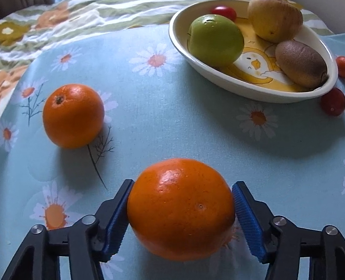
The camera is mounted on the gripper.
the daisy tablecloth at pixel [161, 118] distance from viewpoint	16.3 cm
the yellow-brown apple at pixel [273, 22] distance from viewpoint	15.9 cm
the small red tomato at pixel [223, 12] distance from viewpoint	20.2 cm
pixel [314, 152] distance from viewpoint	13.5 cm
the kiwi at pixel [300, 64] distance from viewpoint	13.9 cm
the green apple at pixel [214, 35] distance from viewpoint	13.6 cm
